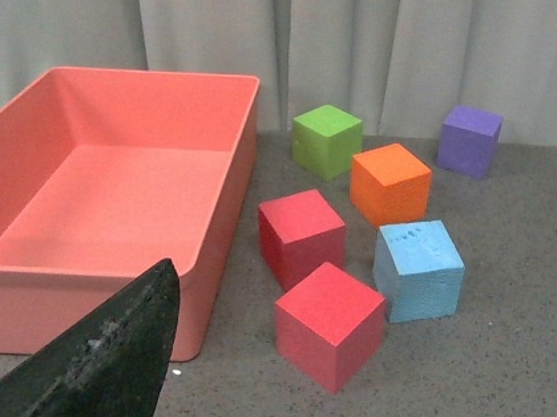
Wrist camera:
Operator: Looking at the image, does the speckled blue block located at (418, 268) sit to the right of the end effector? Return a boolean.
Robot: true
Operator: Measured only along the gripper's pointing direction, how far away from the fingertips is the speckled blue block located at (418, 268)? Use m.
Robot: 0.256 m
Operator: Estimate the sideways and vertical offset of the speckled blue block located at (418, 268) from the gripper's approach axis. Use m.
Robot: right: 0.047 m; down: 0.206 m
